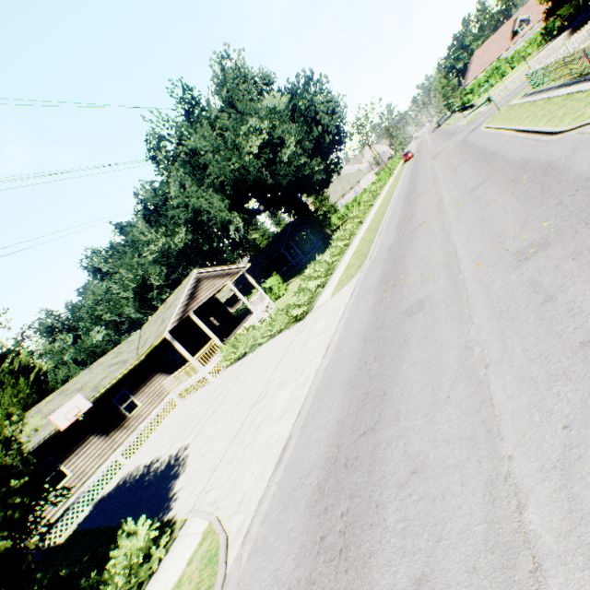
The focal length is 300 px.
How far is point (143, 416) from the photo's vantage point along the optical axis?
2019cm

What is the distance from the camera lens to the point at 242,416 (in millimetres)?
10891

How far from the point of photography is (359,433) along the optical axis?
566cm

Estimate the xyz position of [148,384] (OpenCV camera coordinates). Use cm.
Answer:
(-1061, 653, 2142)

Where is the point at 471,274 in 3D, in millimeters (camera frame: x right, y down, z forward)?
(4446, -522, 7430)

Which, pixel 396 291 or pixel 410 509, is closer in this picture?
pixel 410 509

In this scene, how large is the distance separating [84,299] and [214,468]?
229ft

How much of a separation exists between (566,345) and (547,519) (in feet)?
7.75

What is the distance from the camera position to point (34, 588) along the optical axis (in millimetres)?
7992

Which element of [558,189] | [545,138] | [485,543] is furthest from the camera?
[545,138]

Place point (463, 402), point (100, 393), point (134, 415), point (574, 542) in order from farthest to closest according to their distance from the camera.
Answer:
point (134, 415) > point (100, 393) > point (463, 402) > point (574, 542)

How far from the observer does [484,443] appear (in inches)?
151

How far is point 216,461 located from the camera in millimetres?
9375

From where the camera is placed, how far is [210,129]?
30891 millimetres

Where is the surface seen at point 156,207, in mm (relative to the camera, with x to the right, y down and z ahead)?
(-24794, -15569, 52719)

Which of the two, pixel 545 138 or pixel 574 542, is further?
pixel 545 138

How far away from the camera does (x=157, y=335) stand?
19.5m

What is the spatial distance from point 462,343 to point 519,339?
3.28 feet

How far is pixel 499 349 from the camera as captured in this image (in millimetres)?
4891

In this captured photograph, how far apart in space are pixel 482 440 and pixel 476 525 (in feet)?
3.43

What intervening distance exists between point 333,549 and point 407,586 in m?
1.24

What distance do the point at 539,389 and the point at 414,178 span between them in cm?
3108

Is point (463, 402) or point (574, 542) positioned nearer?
point (574, 542)
